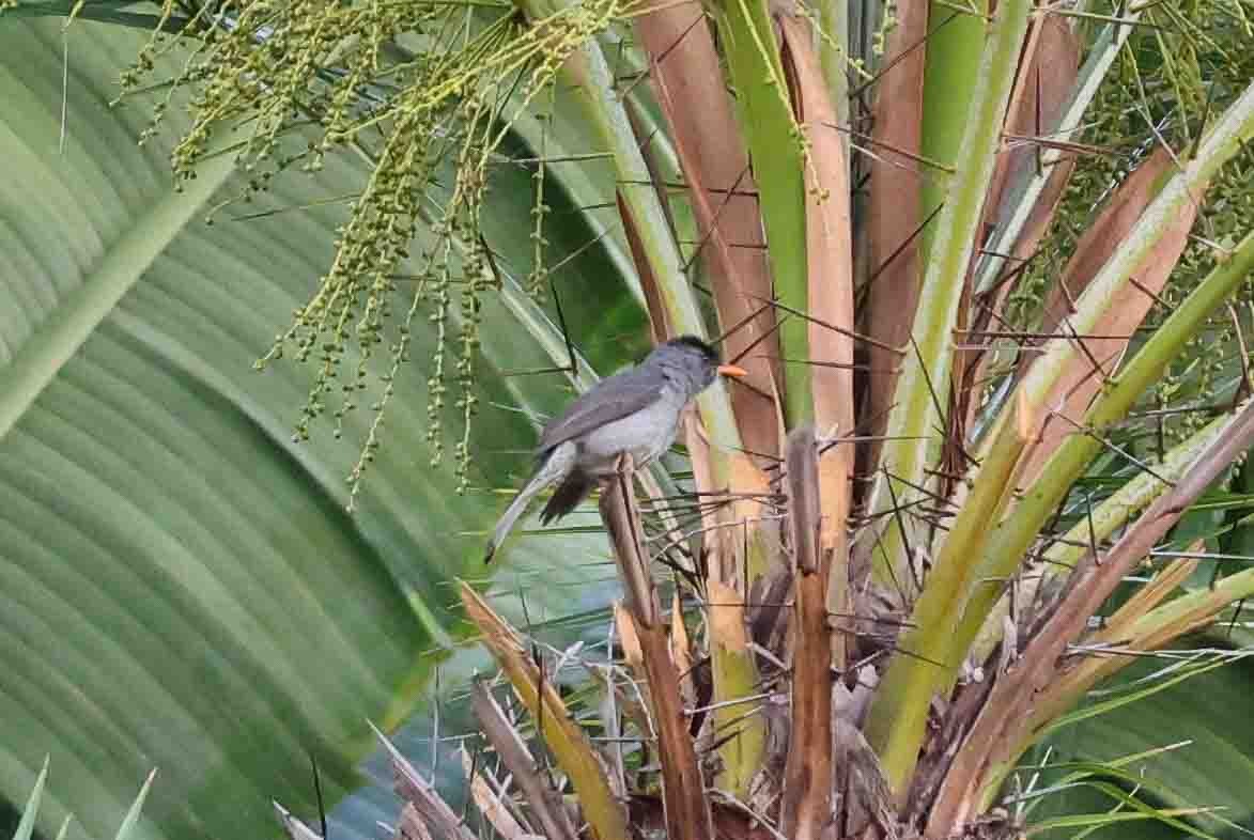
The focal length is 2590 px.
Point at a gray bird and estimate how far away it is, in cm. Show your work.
Pixel: (615, 426)
Endpoints: (484, 559), (710, 346)
Apparent span = sqrt((710 - 484)**2 + (559 - 346)**2) = 311 px
True span ~ 22.0 cm
Depth = focal length * true span / apparent span = 2590 * 22.0 / 311 = 183.2 cm
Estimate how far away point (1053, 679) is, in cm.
152.2
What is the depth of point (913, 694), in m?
1.498
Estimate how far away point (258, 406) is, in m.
2.059
